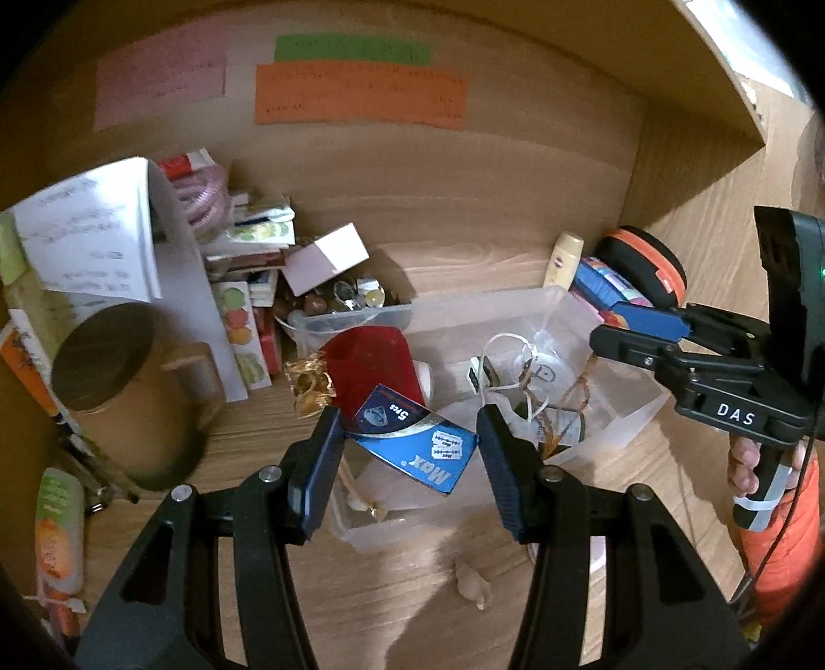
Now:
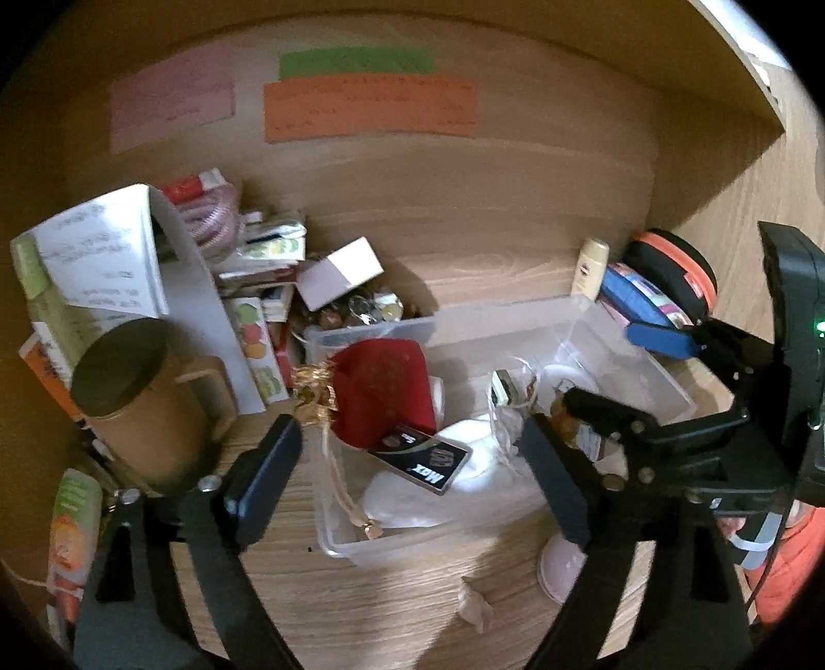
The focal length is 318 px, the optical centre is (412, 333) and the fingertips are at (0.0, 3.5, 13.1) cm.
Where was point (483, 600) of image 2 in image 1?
[480, 577]
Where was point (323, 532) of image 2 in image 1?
[332, 517]
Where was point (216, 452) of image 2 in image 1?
[202, 442]
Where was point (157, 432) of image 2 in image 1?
[141, 424]
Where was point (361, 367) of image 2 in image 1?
[353, 353]
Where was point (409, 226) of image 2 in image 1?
[393, 214]
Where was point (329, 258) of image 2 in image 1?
[316, 243]
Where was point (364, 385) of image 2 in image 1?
[356, 371]
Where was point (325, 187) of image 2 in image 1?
[313, 172]
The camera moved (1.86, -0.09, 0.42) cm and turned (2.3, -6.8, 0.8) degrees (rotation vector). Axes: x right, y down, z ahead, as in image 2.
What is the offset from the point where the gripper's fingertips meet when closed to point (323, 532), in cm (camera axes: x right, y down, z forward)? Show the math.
In image 1: (332, 517)
Lens distortion: too large to triangulate
Depth ≈ 11.5 cm
Right of the camera ≈ -3.9 cm
Down from the camera ≈ 8.7 cm
Offset = (right, down, depth) - fingertips = (-3.9, 8.7, 11.5) - (0.0, 3.5, 13.1) = (-3.9, 5.2, -1.6) cm
Is that point where the fingertips would close? no
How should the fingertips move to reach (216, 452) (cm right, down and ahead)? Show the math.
In image 1: (202, 442)
Lens distortion: too large to triangulate
Depth ≈ 21.1 cm
Right of the camera ≈ -16.0 cm
Down from the camera ≈ 9.7 cm
Offset = (right, down, depth) - fingertips = (-16.0, 9.7, 21.1) - (0.0, 3.5, 13.1) = (-16.0, 6.2, 8.0) cm
Is that point where the fingertips would close? no
